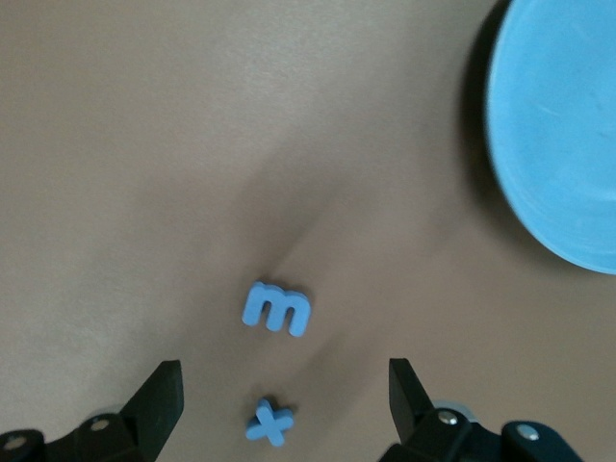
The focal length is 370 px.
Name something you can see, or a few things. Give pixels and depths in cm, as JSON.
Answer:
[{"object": "blue plate", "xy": [563, 135], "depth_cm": 21.2}]

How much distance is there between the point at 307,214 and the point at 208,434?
0.495 feet

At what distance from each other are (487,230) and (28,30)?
263mm

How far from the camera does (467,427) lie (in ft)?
0.330

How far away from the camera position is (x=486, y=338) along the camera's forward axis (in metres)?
0.238

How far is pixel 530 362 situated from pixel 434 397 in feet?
0.226

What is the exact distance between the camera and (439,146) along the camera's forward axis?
209 millimetres

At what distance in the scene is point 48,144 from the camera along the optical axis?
7.36 inches

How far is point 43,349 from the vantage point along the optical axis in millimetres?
208

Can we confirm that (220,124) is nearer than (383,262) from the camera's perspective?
Yes

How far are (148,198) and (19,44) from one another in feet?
0.300

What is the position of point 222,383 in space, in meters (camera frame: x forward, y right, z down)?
(0.224, -0.053, 0.091)

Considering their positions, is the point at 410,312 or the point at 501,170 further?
the point at 410,312

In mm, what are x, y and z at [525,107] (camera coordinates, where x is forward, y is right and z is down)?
(206, 120, -70)

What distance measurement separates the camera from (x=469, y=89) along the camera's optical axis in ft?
0.671

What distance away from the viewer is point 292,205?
0.680 feet

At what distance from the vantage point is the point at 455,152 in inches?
8.30

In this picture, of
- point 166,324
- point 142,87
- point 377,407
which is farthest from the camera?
point 377,407
